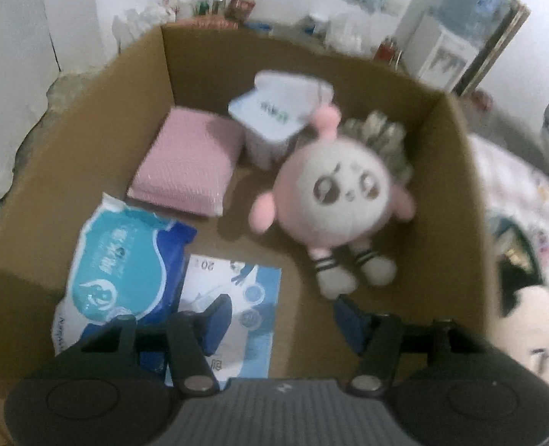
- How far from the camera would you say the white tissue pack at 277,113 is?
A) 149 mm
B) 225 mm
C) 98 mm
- B)
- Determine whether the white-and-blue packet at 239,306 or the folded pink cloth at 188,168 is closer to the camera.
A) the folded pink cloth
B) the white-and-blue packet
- B)
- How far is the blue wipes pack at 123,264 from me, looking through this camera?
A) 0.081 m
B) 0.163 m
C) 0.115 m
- B)
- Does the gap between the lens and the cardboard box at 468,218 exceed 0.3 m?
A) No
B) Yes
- A)
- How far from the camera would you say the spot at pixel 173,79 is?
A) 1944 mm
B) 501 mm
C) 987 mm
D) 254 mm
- D)
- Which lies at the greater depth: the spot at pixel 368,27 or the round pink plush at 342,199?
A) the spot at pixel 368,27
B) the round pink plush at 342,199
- A)
